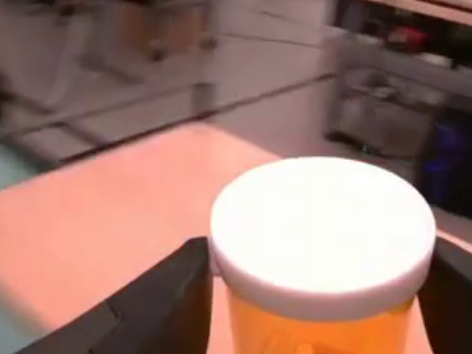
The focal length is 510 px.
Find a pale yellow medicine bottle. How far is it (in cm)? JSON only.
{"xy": [321, 222], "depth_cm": 10.2}
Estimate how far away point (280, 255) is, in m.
0.094
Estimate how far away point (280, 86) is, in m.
3.598
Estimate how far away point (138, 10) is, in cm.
362.6
